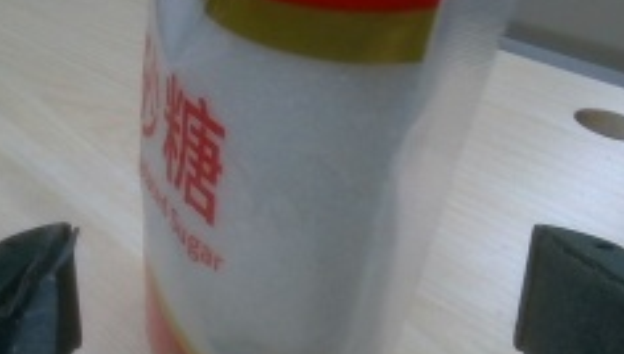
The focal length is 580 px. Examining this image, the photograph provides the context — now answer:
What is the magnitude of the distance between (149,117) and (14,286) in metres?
0.055

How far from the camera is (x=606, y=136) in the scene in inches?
15.29

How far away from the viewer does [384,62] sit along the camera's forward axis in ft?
0.259

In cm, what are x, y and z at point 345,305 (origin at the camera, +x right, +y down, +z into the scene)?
(0.6, 2.3, 10.2)

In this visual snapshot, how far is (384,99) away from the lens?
8.1 centimetres

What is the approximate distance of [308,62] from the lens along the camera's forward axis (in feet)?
0.271

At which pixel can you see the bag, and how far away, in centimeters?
[308,186], 9.1 centimeters

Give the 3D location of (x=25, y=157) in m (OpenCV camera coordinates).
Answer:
(-0.150, -0.011, 0.285)

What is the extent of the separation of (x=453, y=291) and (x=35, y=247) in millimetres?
193

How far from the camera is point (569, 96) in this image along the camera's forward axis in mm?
436

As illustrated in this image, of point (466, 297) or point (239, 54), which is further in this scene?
point (466, 297)

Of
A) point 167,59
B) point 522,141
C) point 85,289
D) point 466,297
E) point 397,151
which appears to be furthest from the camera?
point 522,141

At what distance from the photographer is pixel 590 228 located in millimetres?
296

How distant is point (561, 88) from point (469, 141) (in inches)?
5.16

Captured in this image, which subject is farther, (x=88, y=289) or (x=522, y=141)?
(x=522, y=141)

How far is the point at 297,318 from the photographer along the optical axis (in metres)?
0.104

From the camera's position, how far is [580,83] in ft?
1.515

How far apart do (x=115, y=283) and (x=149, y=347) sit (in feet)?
0.119
